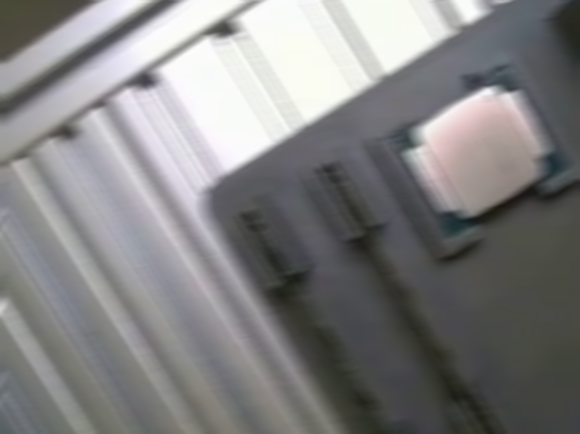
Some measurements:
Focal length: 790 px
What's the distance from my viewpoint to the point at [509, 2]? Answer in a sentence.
Its depth is about 32.3 cm.
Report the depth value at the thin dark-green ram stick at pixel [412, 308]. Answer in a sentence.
The depth is 31.6 cm.
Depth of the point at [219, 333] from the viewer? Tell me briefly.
Looks like 33.7 cm.
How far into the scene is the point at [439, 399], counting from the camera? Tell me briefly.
Estimated at 31.9 cm.
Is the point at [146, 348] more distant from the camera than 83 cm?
no
